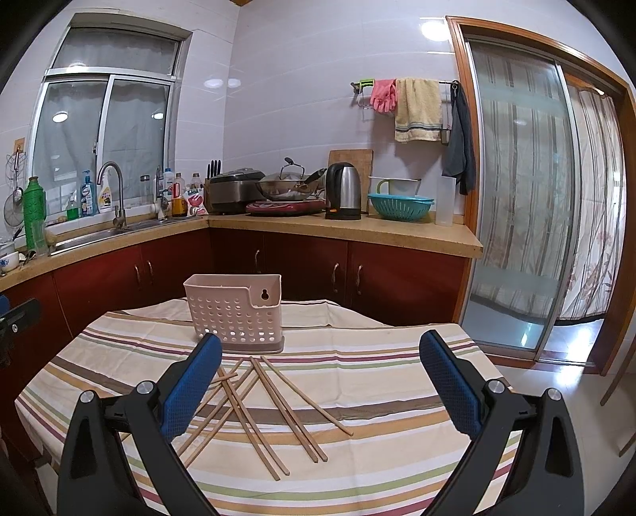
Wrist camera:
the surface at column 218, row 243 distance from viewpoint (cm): 110
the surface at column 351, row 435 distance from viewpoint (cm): 28
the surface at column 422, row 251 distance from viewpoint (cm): 67
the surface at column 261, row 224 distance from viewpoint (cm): 92
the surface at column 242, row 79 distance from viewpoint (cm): 143
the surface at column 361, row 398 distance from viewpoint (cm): 35
